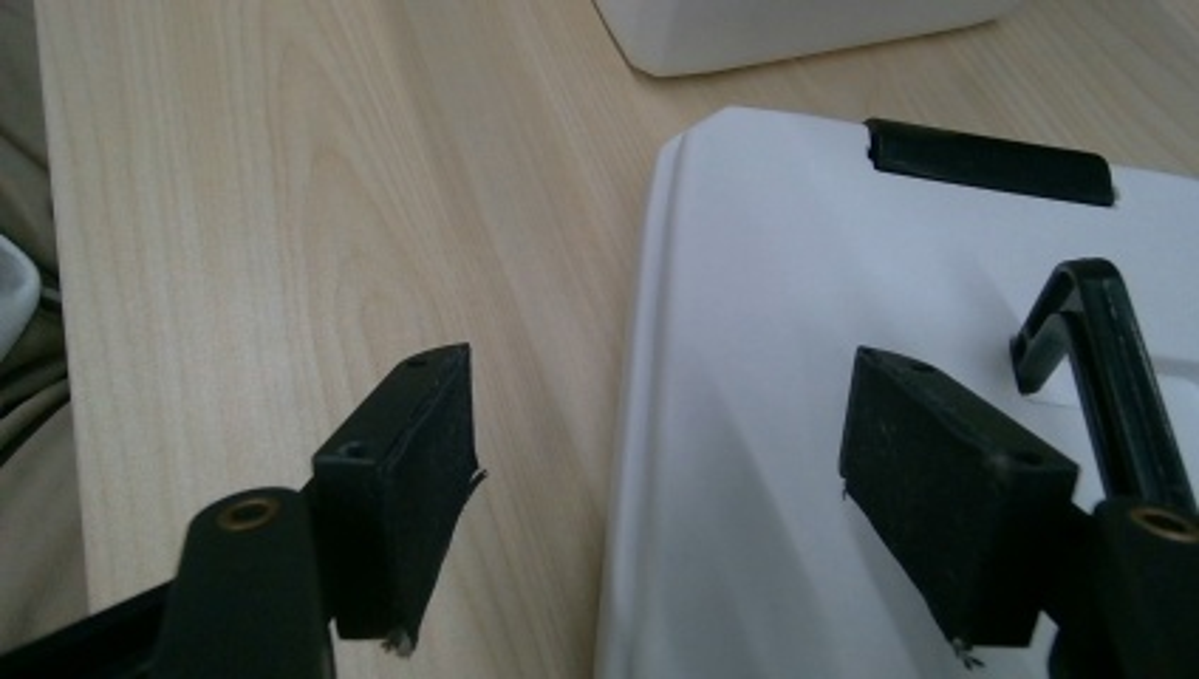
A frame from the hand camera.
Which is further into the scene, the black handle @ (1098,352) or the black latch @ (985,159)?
The black latch.
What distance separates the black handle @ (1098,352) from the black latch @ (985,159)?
About 8 cm.
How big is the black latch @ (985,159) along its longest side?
About 7 cm.
